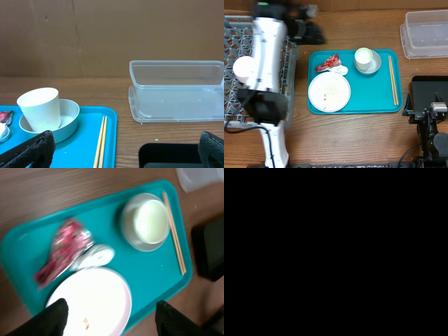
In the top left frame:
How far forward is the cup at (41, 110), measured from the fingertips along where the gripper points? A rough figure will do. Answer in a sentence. The remaining forward travel before the fingers are even with the cup at (41, 110) is 17 cm.
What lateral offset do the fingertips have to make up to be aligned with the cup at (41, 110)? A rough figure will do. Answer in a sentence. The lateral move that lines the hand up with the cup at (41, 110) is 17 cm to the left.
